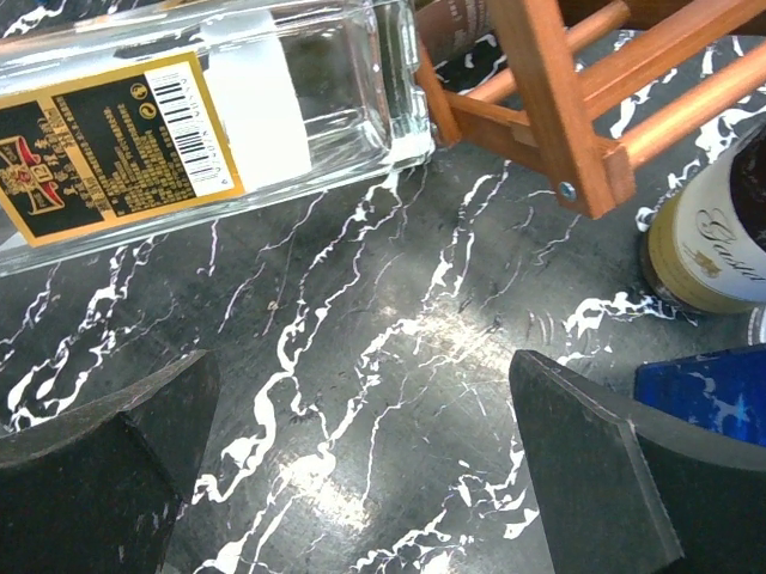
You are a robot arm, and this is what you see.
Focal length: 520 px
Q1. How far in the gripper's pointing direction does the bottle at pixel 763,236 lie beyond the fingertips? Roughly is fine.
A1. About 7 cm

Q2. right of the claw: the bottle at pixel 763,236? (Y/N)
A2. Y

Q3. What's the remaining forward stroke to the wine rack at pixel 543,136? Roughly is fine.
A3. About 6 cm

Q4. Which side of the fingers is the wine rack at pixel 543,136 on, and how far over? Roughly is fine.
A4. Right: 6 cm

